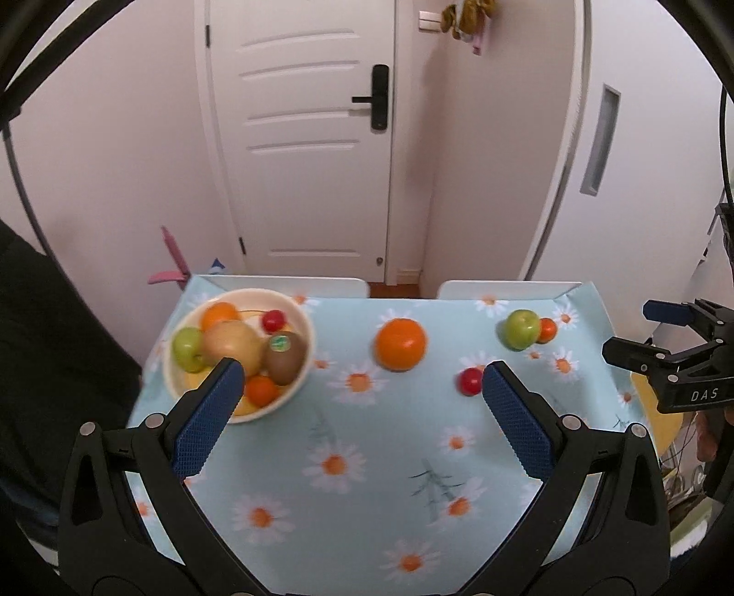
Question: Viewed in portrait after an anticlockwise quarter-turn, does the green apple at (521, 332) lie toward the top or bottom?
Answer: top

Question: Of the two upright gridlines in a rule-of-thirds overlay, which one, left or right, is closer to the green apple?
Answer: right

